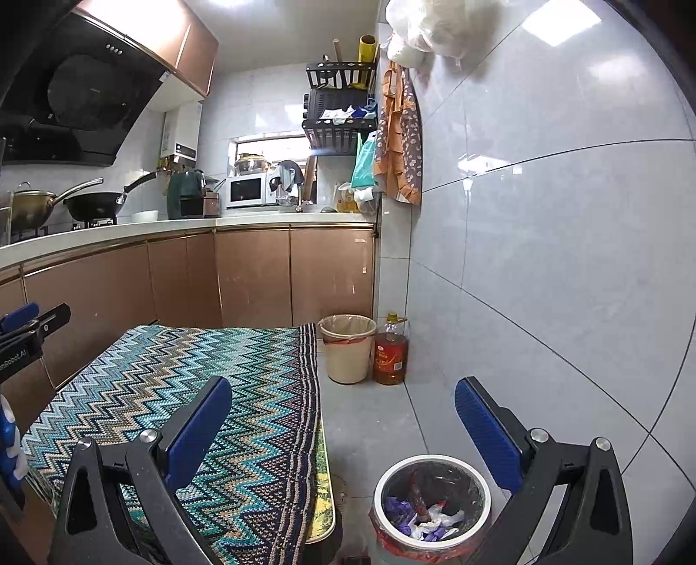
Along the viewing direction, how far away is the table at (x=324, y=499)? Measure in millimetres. 259mm
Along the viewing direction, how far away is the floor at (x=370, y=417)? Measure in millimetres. 1059mm
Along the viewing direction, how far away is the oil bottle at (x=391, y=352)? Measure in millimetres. 1234mm
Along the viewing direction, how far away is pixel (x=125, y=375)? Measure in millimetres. 433mm
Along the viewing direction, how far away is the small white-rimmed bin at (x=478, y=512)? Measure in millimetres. 379mm
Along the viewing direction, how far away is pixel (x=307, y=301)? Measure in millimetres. 1500mm
